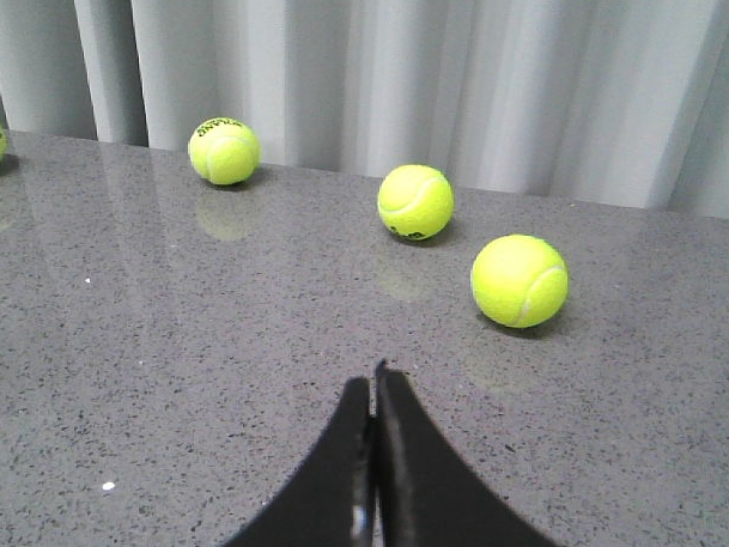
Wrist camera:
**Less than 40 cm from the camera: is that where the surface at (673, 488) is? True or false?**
true

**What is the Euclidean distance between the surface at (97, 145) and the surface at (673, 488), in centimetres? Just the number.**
64.2

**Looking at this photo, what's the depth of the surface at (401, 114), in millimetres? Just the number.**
616

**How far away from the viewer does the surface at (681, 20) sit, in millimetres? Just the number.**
537

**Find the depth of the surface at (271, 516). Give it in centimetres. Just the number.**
7.1

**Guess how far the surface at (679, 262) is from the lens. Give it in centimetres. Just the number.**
52.7

